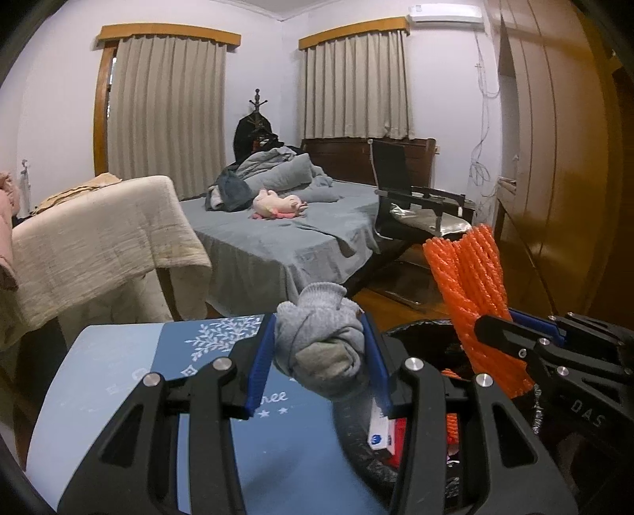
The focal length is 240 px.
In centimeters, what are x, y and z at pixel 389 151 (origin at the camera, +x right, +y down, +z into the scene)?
(44.3, -68.7, 138.7)

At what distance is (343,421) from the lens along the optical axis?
0.859ft

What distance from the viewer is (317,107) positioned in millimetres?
2741

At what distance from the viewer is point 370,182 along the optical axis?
2690 mm

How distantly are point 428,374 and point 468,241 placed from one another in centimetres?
12.3

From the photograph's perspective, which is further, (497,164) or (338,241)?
(497,164)

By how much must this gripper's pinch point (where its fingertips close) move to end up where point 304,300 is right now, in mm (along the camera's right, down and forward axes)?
(-7, -13, 2)

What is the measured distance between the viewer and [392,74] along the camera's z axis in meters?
2.039

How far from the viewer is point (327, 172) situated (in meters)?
3.020

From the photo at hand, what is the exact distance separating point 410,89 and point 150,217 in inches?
107.73

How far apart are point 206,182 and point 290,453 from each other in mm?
2967

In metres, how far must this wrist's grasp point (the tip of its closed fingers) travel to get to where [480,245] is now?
0.124

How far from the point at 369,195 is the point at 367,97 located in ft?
4.480

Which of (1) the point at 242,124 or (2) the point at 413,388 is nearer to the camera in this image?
(2) the point at 413,388

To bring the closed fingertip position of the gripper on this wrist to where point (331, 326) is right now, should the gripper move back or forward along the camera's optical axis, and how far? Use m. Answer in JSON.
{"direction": "back", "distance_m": 0.029}

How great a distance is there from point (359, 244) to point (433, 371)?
4.190 feet

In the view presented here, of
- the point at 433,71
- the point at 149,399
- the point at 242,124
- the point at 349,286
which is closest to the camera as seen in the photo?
the point at 149,399

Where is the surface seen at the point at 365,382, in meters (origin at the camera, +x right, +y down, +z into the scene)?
(0.022, 0.057, 0.102)

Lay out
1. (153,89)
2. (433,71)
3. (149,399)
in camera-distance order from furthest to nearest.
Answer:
1. (433,71)
2. (153,89)
3. (149,399)

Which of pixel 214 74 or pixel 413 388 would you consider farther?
pixel 214 74

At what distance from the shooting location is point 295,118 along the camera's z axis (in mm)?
3069

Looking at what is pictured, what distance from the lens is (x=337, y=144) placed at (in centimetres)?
278.9

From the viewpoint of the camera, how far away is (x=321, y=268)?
1.090m

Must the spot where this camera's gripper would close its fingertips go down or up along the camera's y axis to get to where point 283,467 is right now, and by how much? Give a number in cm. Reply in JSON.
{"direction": "down", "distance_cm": 21.3}

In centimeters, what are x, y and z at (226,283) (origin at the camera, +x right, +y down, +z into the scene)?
(-49.0, 12.3, 122.7)

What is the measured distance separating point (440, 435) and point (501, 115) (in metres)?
2.855

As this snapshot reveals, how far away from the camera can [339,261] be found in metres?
1.198
